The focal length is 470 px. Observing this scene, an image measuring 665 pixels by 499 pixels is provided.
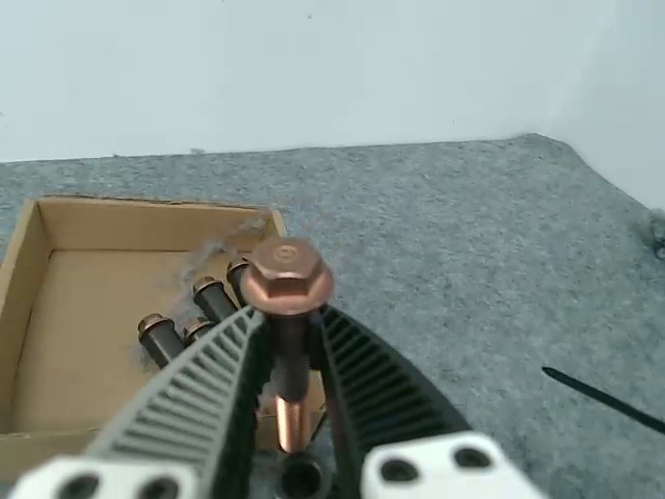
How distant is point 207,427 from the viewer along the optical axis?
83 millimetres

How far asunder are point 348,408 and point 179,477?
0.034 metres

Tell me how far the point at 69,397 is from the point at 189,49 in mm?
260

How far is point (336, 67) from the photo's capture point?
16.67 inches

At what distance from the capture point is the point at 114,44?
33.6 centimetres

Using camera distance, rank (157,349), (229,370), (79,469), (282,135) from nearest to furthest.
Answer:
1. (79,469)
2. (229,370)
3. (157,349)
4. (282,135)

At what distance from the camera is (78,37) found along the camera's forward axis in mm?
324

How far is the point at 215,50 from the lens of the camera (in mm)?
368

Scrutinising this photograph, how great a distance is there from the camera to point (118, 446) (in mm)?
78

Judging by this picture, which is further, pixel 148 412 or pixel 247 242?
pixel 247 242

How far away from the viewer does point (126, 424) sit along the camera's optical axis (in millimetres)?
83

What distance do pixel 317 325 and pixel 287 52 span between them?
0.334 metres

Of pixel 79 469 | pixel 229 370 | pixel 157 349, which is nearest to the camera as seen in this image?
pixel 79 469

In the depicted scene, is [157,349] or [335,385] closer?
[335,385]

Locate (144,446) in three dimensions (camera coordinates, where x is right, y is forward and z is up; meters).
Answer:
(-0.031, 0.077, -0.032)

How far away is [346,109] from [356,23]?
8.1cm

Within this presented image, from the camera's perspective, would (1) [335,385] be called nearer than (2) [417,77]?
Yes

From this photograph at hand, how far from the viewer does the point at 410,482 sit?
0.072m

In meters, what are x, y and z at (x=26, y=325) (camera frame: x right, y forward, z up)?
(-0.168, 0.259, -0.040)

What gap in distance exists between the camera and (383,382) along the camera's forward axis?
96 mm

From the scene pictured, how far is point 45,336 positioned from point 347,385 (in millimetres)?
230

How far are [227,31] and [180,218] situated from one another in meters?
0.157

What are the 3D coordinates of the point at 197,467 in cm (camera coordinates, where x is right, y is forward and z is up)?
(-2.1, 7.4, -3.4)
